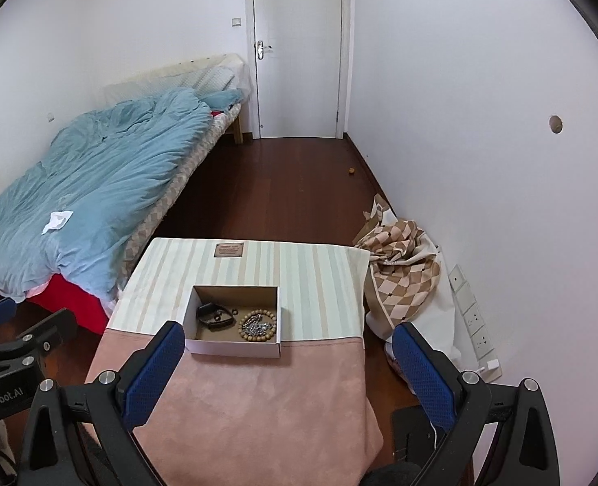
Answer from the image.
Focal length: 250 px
Estimate the distance between the camera and point (355, 92). (Unit: feet)
Answer: 6.3 ft.
Please tell me the depth of point (161, 114) as seen from the camera. (Unit: feet)
Answer: 4.7 ft.
In three-dimensional space, how far apart are point (132, 337) and point (282, 363)? (Unit: feet)
Answer: 1.1 ft.
